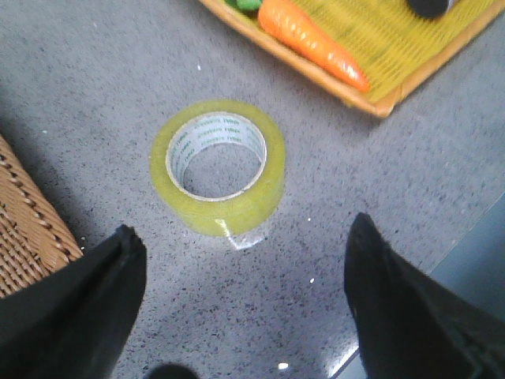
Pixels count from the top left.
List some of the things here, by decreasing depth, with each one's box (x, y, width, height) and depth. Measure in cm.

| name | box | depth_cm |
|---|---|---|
| yellow tray | [200, 0, 305, 118] | 39.3 |
| orange toy carrot | [258, 0, 112, 92] | 37.9 |
| clear yellow tape roll | [150, 99, 136, 138] | 33.5 |
| brown woven basket | [0, 136, 82, 162] | 31.0 |

